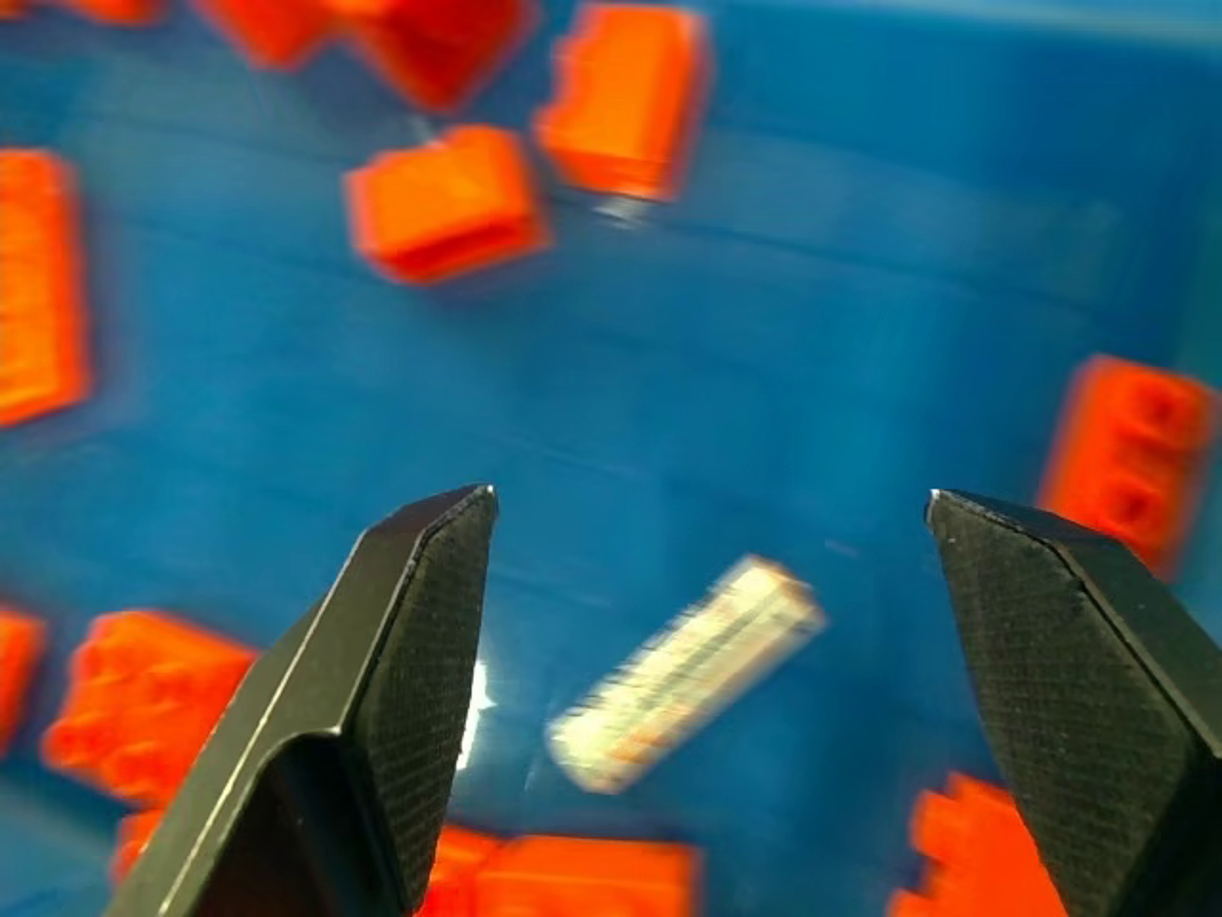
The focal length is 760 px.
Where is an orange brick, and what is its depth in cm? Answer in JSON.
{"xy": [443, 209], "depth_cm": 15.1}
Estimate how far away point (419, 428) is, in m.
0.16
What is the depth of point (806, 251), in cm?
15.0
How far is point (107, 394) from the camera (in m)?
0.18
